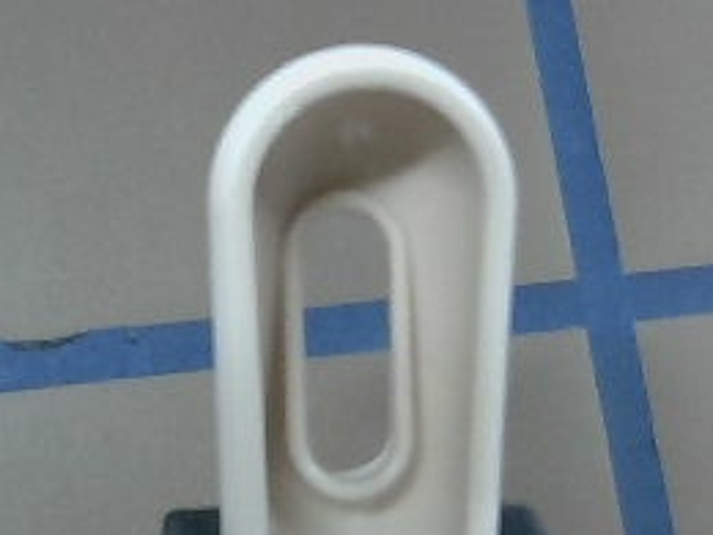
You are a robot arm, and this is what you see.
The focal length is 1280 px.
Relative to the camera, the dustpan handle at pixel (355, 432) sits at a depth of 244 mm.
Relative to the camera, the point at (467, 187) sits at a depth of 138 mm.
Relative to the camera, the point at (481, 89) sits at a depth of 264 mm.
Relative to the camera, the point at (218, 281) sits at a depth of 132 mm.
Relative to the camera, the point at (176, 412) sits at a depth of 241 mm.
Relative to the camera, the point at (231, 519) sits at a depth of 135 mm.
